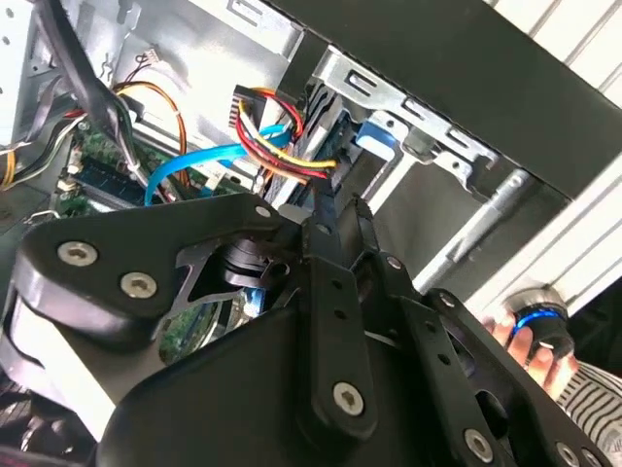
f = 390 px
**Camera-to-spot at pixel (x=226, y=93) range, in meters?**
0.307 m

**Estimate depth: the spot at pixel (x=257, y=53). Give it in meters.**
0.292 m

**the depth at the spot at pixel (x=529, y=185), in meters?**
0.162 m

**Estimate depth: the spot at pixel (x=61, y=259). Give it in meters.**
0.066 m

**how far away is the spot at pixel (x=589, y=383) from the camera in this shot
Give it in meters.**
0.676 m

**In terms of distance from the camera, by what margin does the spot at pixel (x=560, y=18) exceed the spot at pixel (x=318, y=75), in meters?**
0.144 m

